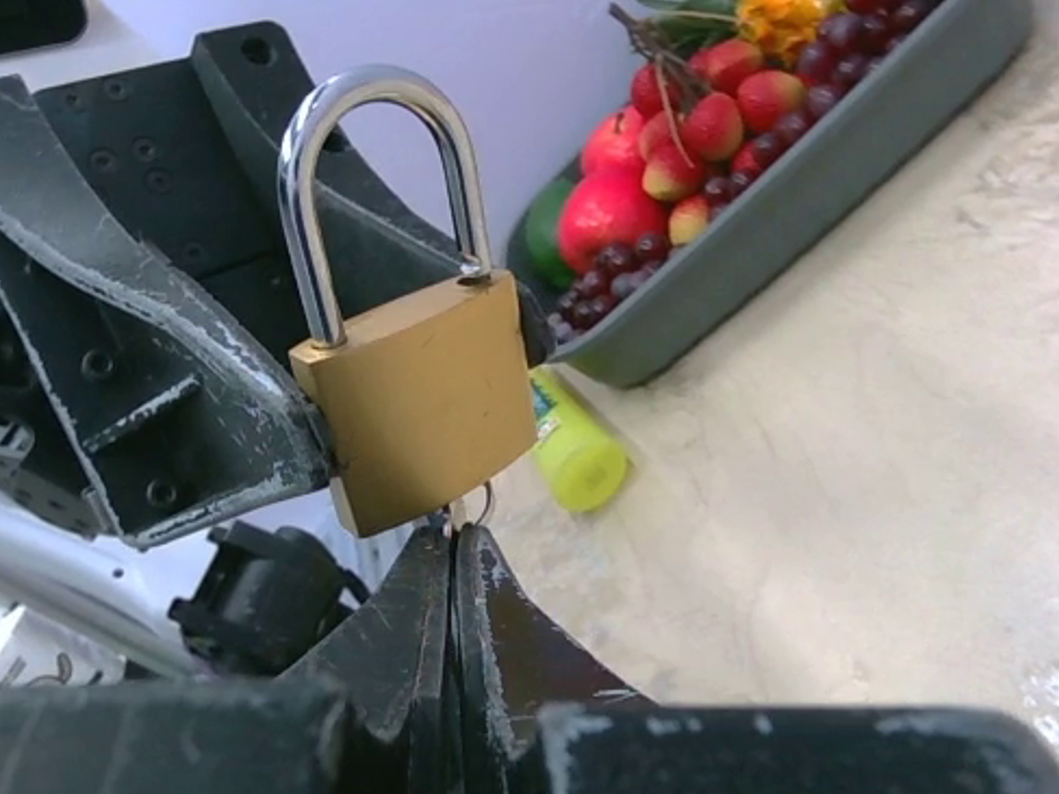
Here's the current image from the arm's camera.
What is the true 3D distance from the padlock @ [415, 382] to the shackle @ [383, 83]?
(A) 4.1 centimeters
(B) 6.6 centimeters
A
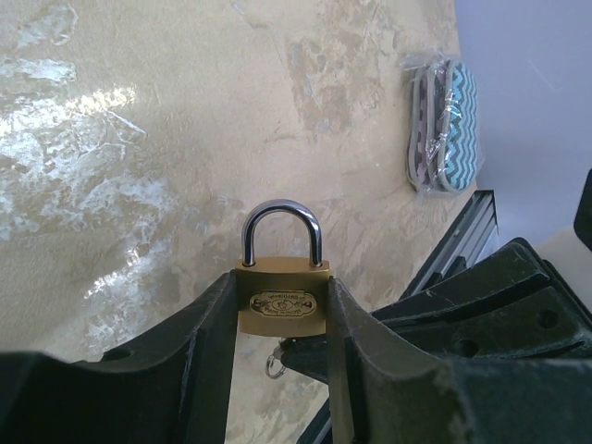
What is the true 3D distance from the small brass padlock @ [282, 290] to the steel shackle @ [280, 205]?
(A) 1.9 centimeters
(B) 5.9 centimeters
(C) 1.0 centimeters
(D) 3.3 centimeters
D
